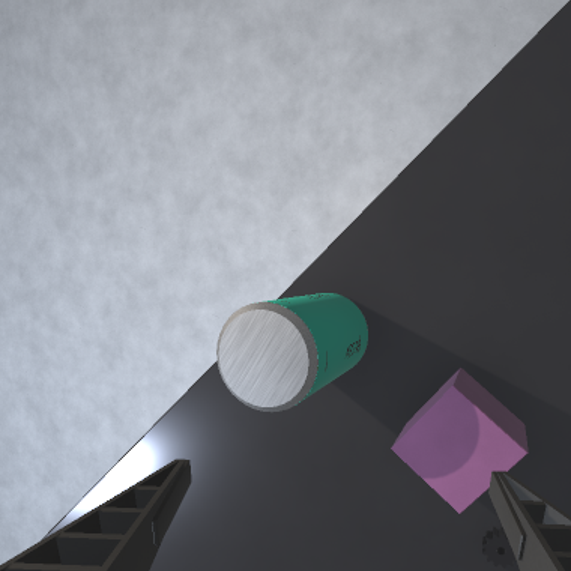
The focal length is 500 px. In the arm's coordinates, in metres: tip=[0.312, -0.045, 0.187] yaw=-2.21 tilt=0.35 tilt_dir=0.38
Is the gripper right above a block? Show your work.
Block: pixel (462, 441)
Going straight down, the gripper lands at: (436, 352)
Gap right in the image: about 0.026 m
Gap up in the image: about -0.045 m
Image right, in the arm's axes = (cos(yaw), sin(yaw)) = (cos(-2.21), sin(-2.21)) = (-0.597, -0.803)
Image up, in the arm's axes = (-sin(yaw), cos(yaw)) = (0.803, -0.597)
Move = gap right * image right + gap up * image up = 0.026 * (-0.597, -0.803) + (-0.045) * (0.803, -0.597) = (-0.052, 0.006) m
Target = tip + move = (0.312, -0.045) + (-0.052, 0.006) = (0.260, -0.039) m
Length of the move = sqrt((-0.052)^2 + 0.006^2) = 0.052 m
Lined up (within 0.02 m)? 0.052 >= 0.02, so no
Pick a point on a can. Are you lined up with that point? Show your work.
Can: pixel (289, 349)
Going straight down, the gripper lands at: (436, 352)
Gap right in the image: about -0.070 m
Gap up in the image: about 0.017 m
Image right, in the arm's axes = (cos(yaw), sin(yaw)) = (cos(-2.21), sin(-2.21)) = (-0.597, -0.803)
Image up, in the arm's axes = (-sin(yaw), cos(yaw)) = (0.803, -0.597)
Move = gap right * image right + gap up * image up = -0.070 * (-0.597, -0.803) + 0.017 * (0.803, -0.597) = (0.055, 0.046) m
Target = tip + move = (0.312, -0.045) + (0.055, 0.046) = (0.367, 0.001) m
Length of the move = sqrt(0.055^2 + 0.046^2) = 0.072 m
Lined up (within 0.02 m)? 0.072 >= 0.02, so no
